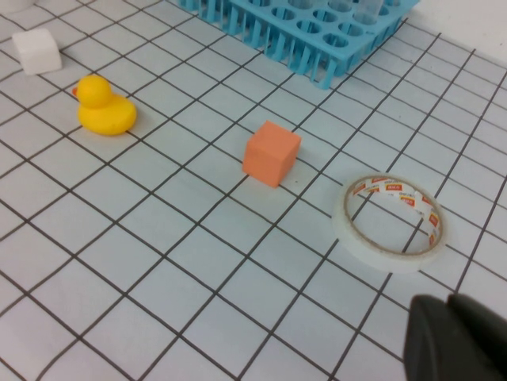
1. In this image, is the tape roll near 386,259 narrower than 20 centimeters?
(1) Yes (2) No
1
